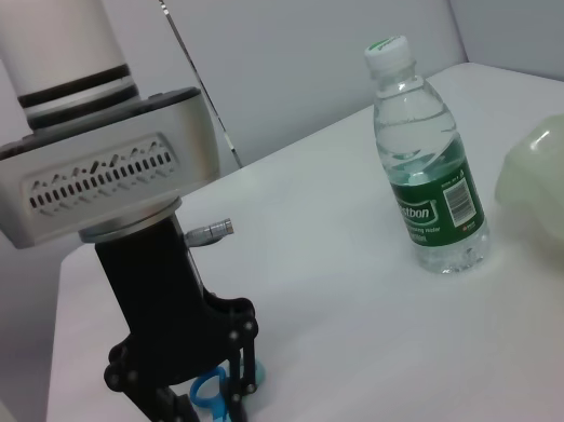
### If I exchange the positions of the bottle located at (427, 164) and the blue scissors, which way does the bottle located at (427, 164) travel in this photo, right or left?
Left

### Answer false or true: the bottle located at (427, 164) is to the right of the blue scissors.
True

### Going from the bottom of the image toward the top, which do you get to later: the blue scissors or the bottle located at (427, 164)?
The bottle

